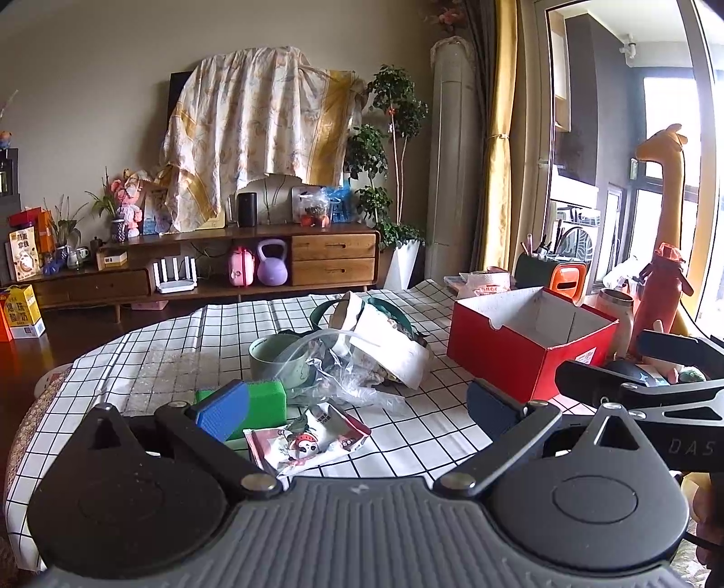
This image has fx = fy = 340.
Q1. what's the real distance the spot at pixel column 607, row 244 to the spot at pixel column 520, row 135
I need it in meters.
A1. 1.78 m

Q2. Is the camera closer to the spot at pixel column 243, row 439 than to the spot at pixel column 306, row 395?
A2. Yes

Q3. Find the pink printed soft pouch and give the pixel.
A3. column 308, row 441

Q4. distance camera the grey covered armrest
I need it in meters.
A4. I don't see any grey covered armrest in this image.

